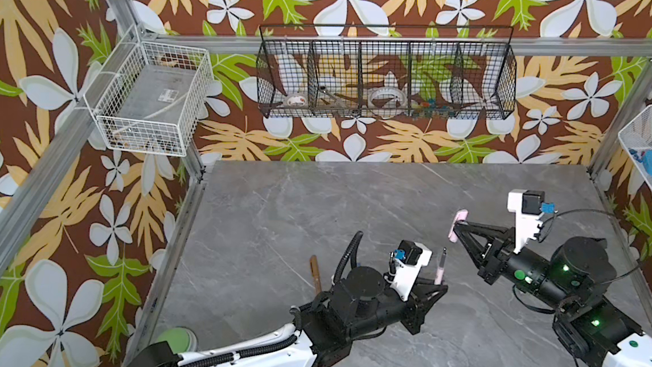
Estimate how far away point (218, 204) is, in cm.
115.0
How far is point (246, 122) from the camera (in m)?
1.146
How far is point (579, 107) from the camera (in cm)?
110.4
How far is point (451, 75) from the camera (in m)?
0.991
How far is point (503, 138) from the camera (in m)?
1.192
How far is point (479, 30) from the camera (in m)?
0.936
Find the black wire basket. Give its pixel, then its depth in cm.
(314, 70), 98.4 cm
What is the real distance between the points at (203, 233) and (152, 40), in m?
0.473
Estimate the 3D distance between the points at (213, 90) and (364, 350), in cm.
75.2
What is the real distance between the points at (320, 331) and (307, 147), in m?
0.715
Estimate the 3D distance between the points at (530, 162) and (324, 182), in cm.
61.9
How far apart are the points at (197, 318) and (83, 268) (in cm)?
24.8
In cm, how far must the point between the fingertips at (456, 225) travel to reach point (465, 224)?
1.4
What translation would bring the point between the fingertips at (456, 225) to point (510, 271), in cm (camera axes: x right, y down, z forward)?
6.8, 6.6, -6.3
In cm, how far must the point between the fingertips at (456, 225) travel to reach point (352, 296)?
22.0
